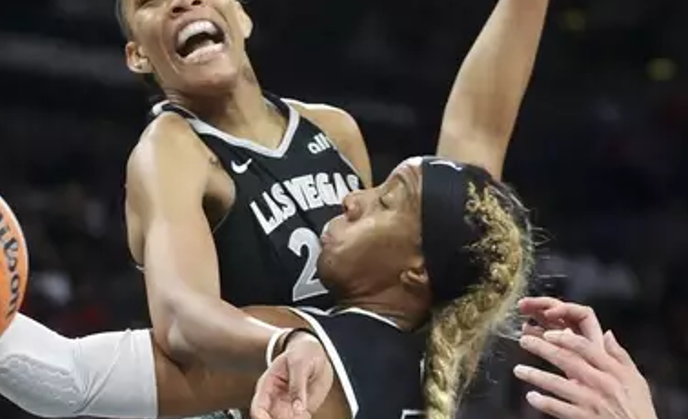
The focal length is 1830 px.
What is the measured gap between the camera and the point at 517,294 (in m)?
3.42

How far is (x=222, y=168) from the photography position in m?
3.67

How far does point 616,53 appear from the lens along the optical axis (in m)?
11.5

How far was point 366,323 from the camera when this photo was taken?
3313mm

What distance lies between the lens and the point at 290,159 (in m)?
3.76

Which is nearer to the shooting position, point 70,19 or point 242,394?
point 242,394

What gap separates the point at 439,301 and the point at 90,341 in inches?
27.9

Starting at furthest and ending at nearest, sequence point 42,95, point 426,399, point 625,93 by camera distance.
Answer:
1. point 625,93
2. point 42,95
3. point 426,399

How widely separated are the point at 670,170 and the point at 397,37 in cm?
180

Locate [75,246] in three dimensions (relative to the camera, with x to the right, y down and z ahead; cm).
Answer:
(-129, 18, 877)

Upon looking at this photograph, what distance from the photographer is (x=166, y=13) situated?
12.3 ft

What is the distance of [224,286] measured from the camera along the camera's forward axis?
11.9 feet

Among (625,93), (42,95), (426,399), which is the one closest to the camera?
(426,399)

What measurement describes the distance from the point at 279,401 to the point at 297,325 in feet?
1.64

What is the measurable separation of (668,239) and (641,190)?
331 millimetres

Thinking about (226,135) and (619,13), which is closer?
(226,135)

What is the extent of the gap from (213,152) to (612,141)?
739 centimetres

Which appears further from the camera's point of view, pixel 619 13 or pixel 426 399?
pixel 619 13

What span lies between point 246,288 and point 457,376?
491 millimetres

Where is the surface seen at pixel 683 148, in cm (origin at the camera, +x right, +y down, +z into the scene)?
(203, -36, 1099)

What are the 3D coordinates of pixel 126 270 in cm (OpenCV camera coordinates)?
(-106, 30, 892)

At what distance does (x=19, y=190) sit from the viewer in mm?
8949

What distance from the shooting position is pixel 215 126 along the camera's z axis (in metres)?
3.77
